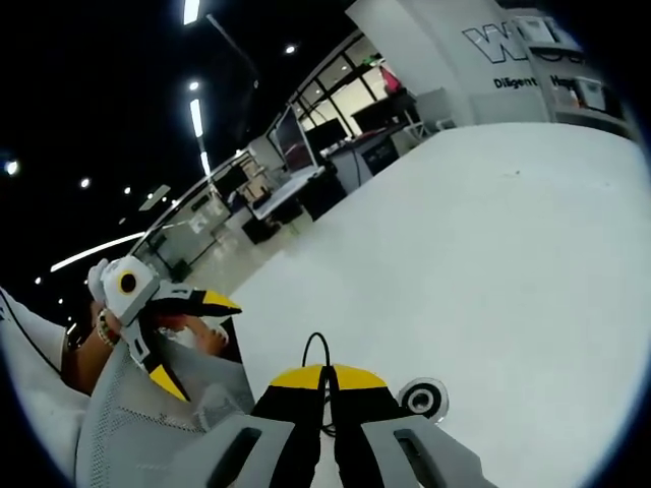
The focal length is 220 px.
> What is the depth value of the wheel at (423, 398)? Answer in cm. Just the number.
12.3
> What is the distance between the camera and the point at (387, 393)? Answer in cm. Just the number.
7.0
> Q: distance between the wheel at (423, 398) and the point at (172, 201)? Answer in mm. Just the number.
5546
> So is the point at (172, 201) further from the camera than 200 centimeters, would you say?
yep
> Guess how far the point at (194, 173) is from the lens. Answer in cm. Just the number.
401.4
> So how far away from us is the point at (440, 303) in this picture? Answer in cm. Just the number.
20.3
